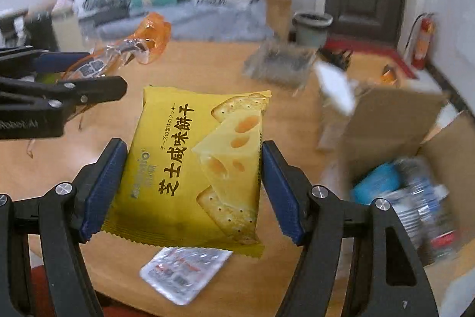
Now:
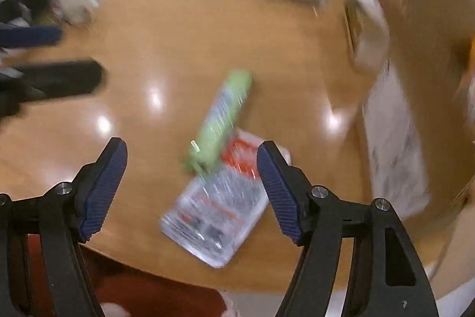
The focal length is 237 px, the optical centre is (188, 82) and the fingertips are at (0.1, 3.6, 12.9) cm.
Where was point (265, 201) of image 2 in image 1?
[221, 260]
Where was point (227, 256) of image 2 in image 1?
[189, 298]
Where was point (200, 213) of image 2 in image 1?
[170, 265]
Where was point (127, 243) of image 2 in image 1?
[111, 281]
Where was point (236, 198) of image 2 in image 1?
[199, 256]
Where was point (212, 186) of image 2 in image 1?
[181, 248]
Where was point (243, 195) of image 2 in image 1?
[205, 255]
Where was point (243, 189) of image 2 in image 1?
[205, 250]
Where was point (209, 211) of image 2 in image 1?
[178, 265]
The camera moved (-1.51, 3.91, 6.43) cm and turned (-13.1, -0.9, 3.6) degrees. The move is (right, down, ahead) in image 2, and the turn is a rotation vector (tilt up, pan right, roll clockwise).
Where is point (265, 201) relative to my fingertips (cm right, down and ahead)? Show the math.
Match in image 1: (221, 260)
Lens distortion: large, but it has little effect on this depth
Without the rotation = (221, 260) rotated by (13.1, 0.9, -3.6) degrees = (229, 185)
Shift in x = 229 − 265 = -36 px
Pixels from centre = 229 − 188 = 41 px
Depth = (focal length × move right − pixels from centre × move ahead) / shift = (237 × (-1.51) − 41 × 6.43) / (-36) = (-357.87 − 263.63) / (-36) = -621.5 / (-36) = 17.3 cm
Right of the camera ≈ 6.5 cm
Down from the camera ≈ 10.0 cm
From the fingertips = (right, down, depth) − fingertips = (6.5, 10.0, 17.3) − (0.1, 3.6, 12.9) = (6.4, 6.4, 4.4) cm
Between the fingers? no
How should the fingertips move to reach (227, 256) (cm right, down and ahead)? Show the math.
Match in image 1: (189, 298)
Lens distortion: too large to triangulate
Estimated depth ≈ 15.1 cm
Right of the camera ≈ 3.2 cm
Down from the camera ≈ 14.0 cm
From the fingertips = (right, down, depth) − fingertips = (3.2, 14.0, 15.1) − (0.1, 3.6, 12.9) = (3.1, 10.4, 2.2) cm
Between the fingers? no
